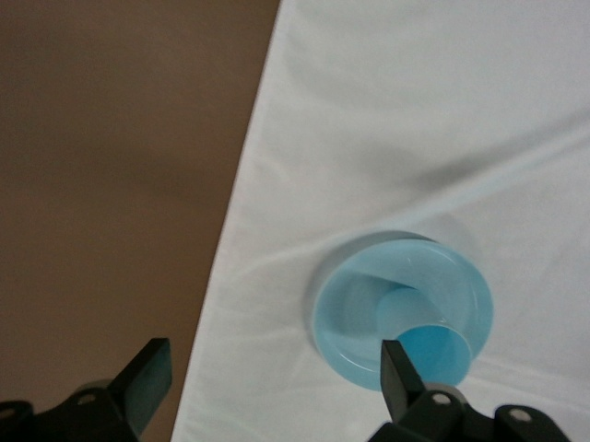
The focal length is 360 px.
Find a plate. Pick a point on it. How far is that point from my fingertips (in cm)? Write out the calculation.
Where the fingertips would meet: pixel (275, 359), depth ≈ 16.4 cm
Plate: pixel (369, 304), depth ≈ 37.8 cm
Forward = object depth - fingertip depth = 37.8 - 16.4 = 21.4 cm
Right of the fingertips ≈ 8.6 cm
Down from the fingertips ≈ 2.2 cm
Straight-line distance = √(forward² + right² + down²) = √(21.4² + 8.6² + 2.2²) = 23.2 cm
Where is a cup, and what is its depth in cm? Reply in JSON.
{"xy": [434, 354], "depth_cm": 33.1}
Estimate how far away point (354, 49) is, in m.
0.30
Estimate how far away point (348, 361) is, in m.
0.40
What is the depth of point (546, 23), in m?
0.29
